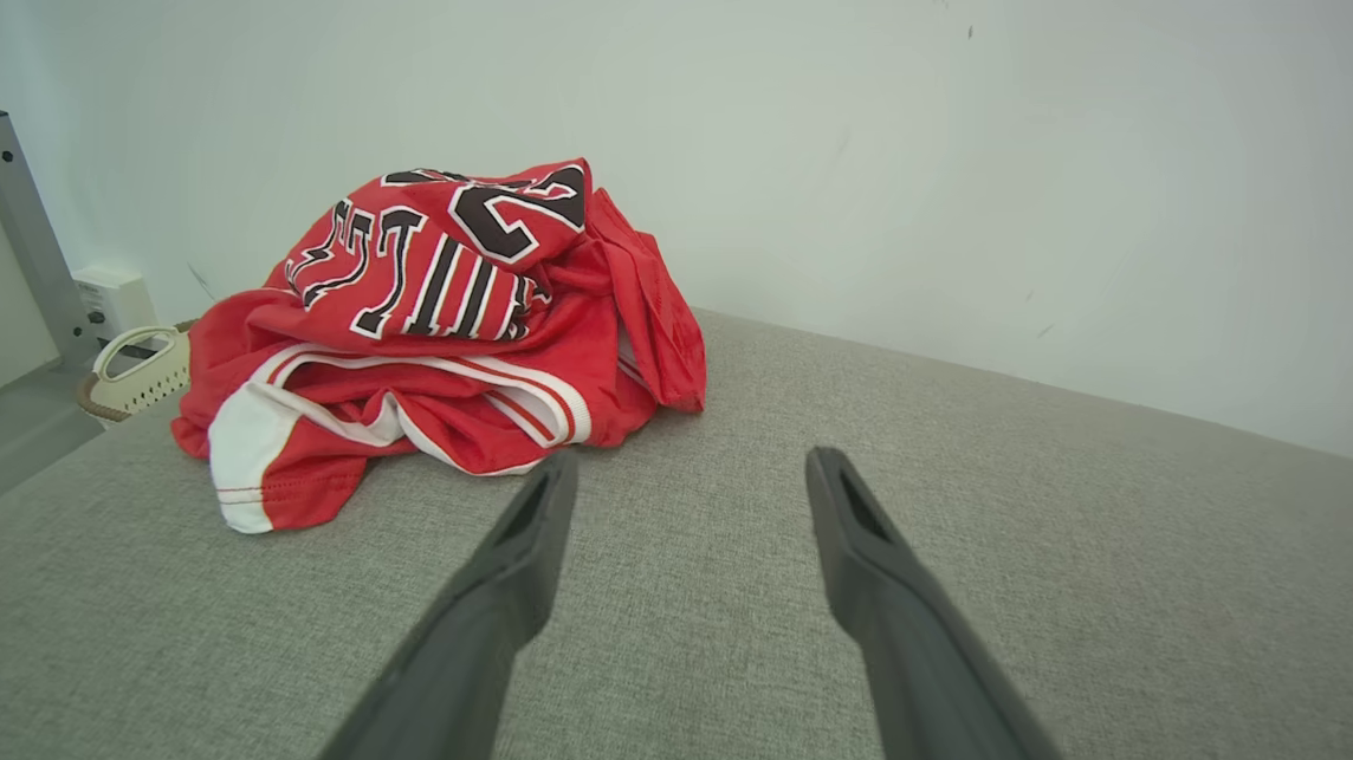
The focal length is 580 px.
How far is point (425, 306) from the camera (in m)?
0.221
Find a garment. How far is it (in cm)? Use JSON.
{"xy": [466, 329], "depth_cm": 23.2}
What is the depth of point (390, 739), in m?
0.057
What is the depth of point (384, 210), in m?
0.238
